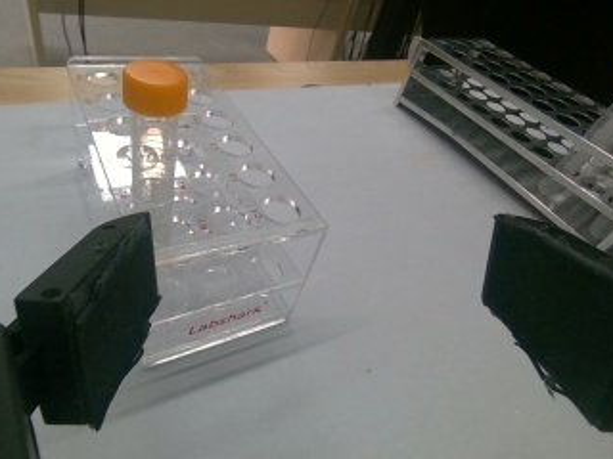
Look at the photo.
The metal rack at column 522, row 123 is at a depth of 38.5 centimeters.
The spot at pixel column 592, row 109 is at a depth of 37.3 centimeters.
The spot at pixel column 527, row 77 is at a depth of 40.9 centimeters.
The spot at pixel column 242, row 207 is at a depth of 17.1 centimeters.
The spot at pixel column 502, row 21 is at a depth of 115.7 centimeters.
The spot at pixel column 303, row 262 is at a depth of 18.8 centimeters.
